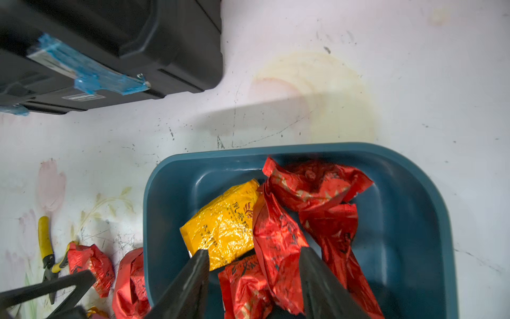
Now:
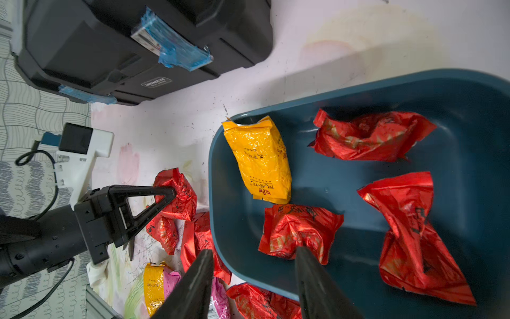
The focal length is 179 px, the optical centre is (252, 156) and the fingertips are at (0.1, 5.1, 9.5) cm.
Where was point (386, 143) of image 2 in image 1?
[333, 198]
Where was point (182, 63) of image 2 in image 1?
[111, 88]
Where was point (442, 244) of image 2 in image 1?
[364, 279]
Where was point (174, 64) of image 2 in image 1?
[98, 90]
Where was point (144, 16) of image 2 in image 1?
[42, 38]
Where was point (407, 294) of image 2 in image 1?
out of view
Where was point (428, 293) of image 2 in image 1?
out of view
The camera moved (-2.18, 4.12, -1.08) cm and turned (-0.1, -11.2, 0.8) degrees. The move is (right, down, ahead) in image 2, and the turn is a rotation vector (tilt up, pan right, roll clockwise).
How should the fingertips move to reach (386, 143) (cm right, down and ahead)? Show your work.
In image 1: (333, 198)
Lens distortion: small
With the camera's turn undone = (333, 198) rotated by (0.1, 11.2, -0.8) degrees = (381, 201)
Shift in y = 201 − 143 = 58 px
Pixels from centre = 201 − 156 = 45 px
Depth = (focal length × move down − pixels from centre × move ahead) / shift = (179 × 4.12 − 45 × (-1.08)) / 58 = (737.48 − (-48.6)) / 58 = 786.08 / 58 = 13.6 cm
Right of the camera = (x − centre x) × depth / focal length = (386 − 252) × 13.6 / 179 = 10.2 cm
Down from the camera = (y − centre y) × depth / focal length = (143 − 156) × 13.6 / 179 = -1.0 cm
From the fingertips = (right, down, depth) − fingertips = (10.2, -1.0, 13.6) − (0.1, 5.1, 9.5) = (10.1, -6.1, 4.1) cm
Between the fingers? no
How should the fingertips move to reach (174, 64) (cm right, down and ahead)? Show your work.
In image 1: (98, 90)
Lens distortion: small, but non-square pixels can throw off triangulation
Estimated depth ≈ 20.6 cm
Right of the camera ≈ -9.0 cm
Down from the camera ≈ -9.8 cm
From the fingertips = (right, down, depth) − fingertips = (-9.0, -9.8, 20.6) − (0.1, 5.1, 9.5) = (-9.1, -14.9, 11.1) cm
Between the fingers? no
